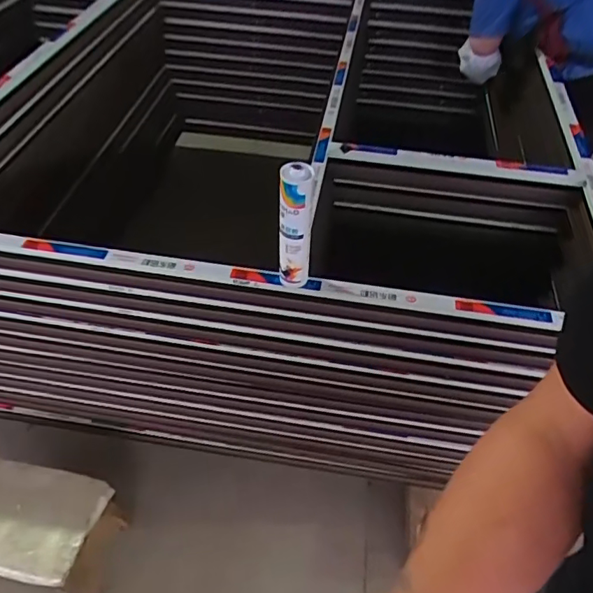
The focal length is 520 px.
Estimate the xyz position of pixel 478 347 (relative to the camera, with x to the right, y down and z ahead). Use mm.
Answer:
(330, 92, 937)

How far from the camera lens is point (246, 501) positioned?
1.441 m

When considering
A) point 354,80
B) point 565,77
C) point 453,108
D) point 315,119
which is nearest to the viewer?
point 565,77

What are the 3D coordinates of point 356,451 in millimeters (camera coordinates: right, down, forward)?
(153, 392, 1309)

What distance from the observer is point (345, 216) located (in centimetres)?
135.9

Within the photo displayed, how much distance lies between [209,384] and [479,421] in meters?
0.606

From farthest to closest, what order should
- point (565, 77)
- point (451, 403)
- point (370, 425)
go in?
point (565, 77), point (370, 425), point (451, 403)

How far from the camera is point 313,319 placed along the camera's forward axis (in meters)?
0.958

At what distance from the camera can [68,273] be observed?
0.963m

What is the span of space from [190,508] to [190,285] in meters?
0.801

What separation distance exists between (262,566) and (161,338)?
2.315 feet

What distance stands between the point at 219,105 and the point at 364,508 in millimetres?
1947

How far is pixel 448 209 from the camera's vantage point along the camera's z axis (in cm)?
128.3

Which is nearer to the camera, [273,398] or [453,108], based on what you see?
[273,398]

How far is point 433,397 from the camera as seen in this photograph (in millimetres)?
1083

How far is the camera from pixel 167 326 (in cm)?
103.3

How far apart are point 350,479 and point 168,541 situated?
518 millimetres

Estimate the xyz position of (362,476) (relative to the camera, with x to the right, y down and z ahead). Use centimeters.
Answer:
(18.0, 49.0, 140.9)

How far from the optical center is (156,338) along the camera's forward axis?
1.073 meters

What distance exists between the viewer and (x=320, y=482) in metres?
1.436

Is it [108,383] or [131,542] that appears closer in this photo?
[108,383]

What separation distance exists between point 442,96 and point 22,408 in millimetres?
2129

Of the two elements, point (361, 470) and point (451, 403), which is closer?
point (451, 403)
